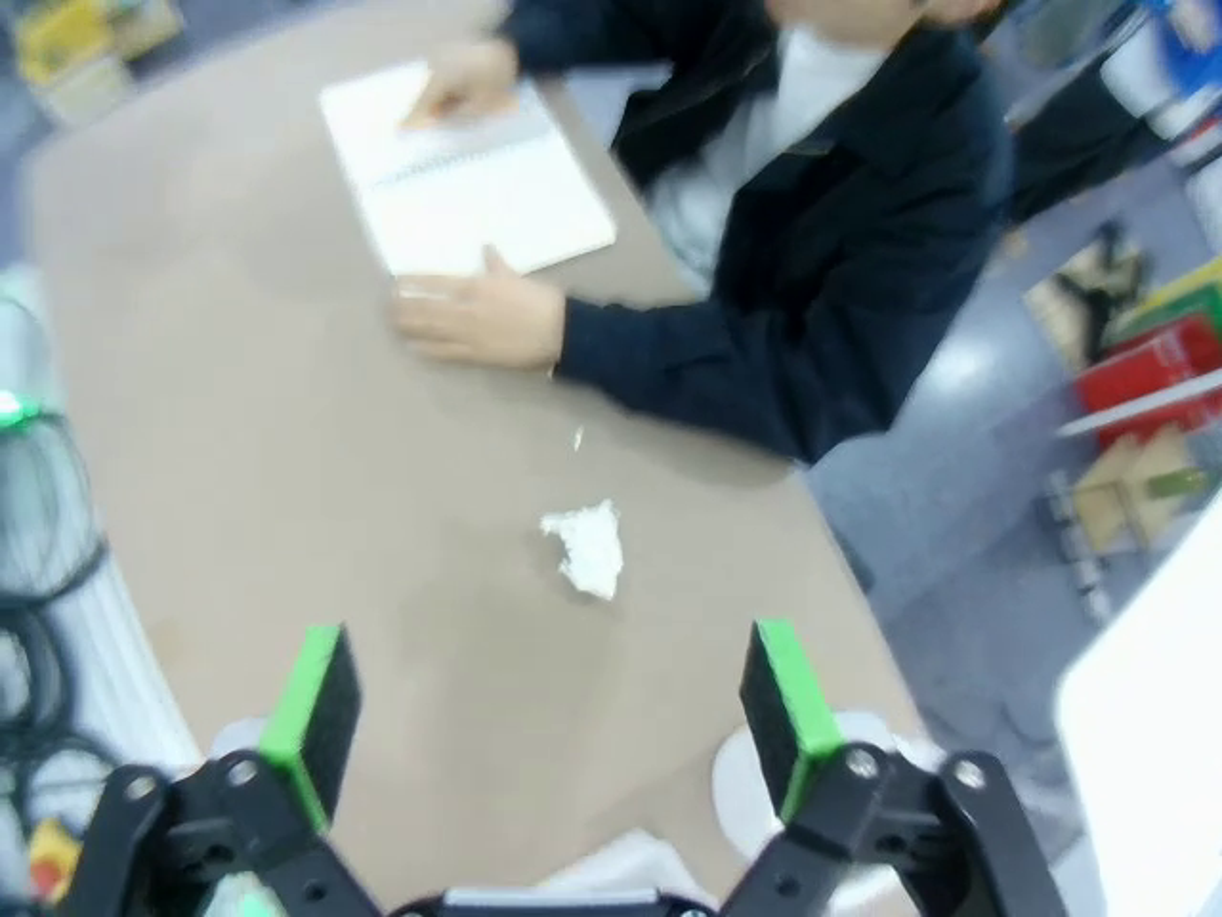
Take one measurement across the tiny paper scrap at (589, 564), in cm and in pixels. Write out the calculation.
Physical size ≈ 7.5 cm
Edges: (576, 510), (597, 597)
Size in the image = √((597 − 576)² + (597 − 510)²) = 89 px
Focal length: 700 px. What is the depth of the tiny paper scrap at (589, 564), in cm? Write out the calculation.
Depth = focal length × physical size / size in the image = 700 × 7.5 / 89 = 59.0 cm
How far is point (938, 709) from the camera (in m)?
1.56
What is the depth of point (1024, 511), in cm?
172.6
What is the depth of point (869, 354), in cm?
54.7
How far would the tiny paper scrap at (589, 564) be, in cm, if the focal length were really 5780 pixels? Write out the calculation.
Depth = focal length × physical size / size in the image = 5780 × 7.5 / 89 = 487.1 cm
